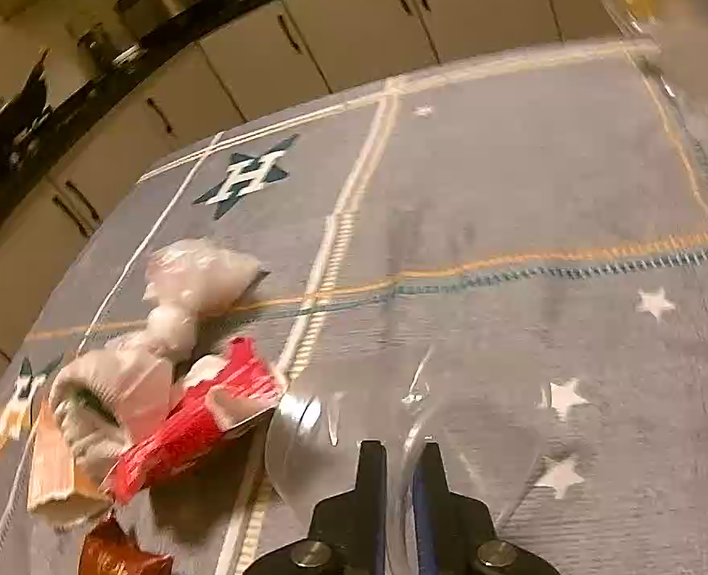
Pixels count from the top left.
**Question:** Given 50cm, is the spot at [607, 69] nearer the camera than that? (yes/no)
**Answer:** yes

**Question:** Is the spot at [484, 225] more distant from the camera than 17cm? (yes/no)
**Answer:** yes

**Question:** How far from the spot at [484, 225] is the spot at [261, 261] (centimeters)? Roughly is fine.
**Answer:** 14

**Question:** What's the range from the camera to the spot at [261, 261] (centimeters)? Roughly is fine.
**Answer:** 32

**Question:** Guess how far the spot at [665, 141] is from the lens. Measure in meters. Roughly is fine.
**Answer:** 0.24

